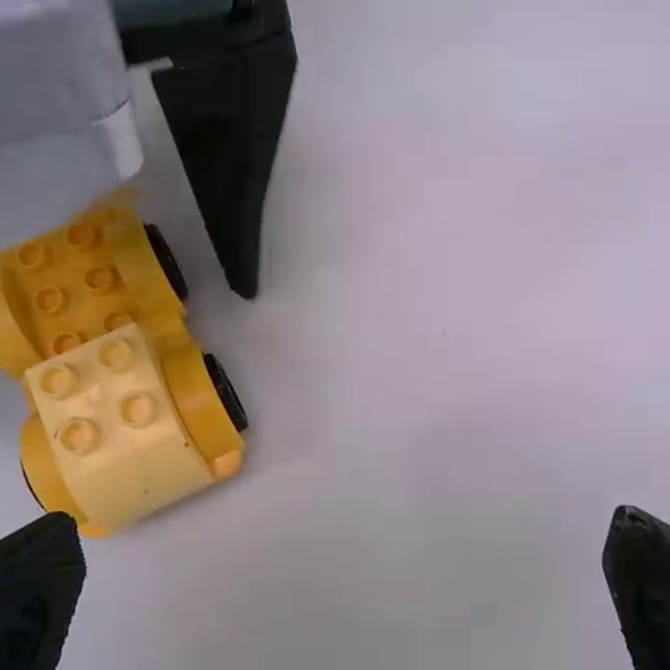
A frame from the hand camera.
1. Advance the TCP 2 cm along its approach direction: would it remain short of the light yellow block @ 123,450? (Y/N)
Y
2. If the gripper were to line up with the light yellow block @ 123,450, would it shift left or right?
left
